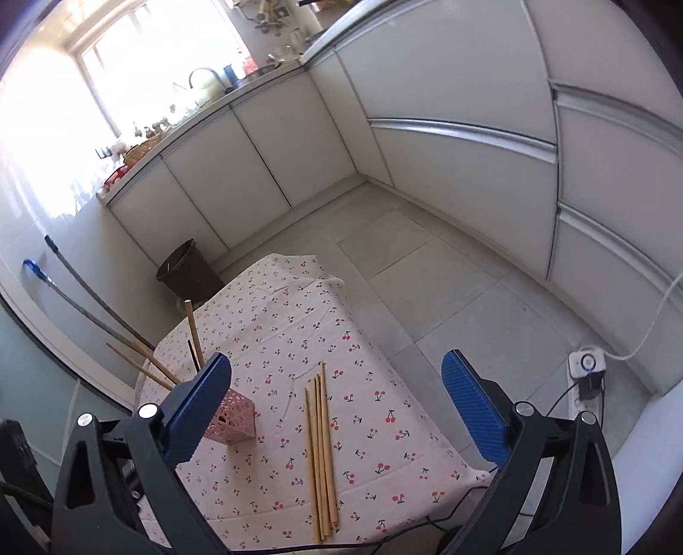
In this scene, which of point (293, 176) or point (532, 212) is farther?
point (293, 176)

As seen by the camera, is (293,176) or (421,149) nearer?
(421,149)

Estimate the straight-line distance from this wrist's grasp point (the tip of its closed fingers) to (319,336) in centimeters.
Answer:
30.8

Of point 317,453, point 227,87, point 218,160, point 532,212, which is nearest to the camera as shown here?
point 317,453

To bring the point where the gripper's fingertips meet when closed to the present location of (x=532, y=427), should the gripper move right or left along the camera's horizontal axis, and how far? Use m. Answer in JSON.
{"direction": "right", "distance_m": 0.057}

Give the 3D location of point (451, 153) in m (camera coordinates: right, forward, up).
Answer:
(0.288, 0.563, 0.324)

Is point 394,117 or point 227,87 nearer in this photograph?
point 394,117

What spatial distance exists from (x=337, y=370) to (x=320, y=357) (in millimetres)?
39

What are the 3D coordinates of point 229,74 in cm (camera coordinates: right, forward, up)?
(-66.2, 114.1, 128.2)

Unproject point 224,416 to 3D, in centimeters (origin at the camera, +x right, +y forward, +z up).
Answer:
(-15.5, 30.4, -18.4)

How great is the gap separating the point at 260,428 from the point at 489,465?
17.14 inches

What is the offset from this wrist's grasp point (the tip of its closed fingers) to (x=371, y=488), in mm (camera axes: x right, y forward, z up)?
(38, 102, -198)

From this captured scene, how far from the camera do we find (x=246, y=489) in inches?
10.84

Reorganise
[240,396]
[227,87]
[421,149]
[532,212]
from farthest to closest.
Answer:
1. [227,87]
2. [421,149]
3. [532,212]
4. [240,396]

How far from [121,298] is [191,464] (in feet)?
2.769

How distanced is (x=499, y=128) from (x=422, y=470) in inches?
22.19

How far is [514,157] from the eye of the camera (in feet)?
1.248

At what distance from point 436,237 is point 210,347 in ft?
2.541

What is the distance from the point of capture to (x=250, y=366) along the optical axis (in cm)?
44.7

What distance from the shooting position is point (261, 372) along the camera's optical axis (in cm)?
42.5

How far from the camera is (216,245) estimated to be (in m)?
1.278

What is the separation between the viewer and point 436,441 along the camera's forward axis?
247mm

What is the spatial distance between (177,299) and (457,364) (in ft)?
4.318

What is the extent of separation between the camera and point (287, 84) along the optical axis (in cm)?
95.6

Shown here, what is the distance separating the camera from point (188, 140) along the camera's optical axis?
94.2 cm

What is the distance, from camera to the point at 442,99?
45.1cm

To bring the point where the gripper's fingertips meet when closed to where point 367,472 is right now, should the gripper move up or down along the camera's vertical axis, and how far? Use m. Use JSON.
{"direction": "down", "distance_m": 0.185}
